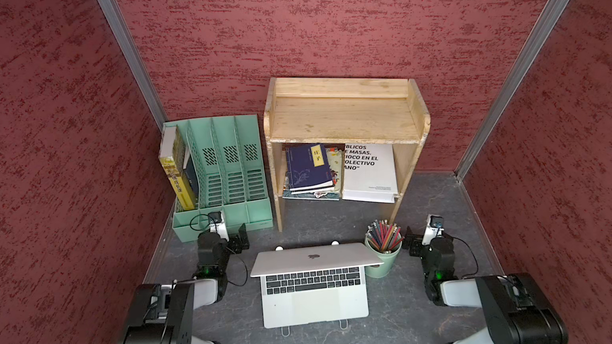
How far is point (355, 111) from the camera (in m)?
0.787
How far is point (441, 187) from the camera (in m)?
1.183
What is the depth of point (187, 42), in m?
0.856
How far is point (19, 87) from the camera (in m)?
0.552
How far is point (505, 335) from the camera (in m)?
0.463
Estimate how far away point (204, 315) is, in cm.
85.6
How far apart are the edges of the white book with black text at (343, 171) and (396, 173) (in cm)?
16.2
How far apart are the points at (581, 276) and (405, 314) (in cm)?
44.4
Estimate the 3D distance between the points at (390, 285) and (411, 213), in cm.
31.3
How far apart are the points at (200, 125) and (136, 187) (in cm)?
30.4
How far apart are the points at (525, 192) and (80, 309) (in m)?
1.288
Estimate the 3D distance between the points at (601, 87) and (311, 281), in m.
0.856
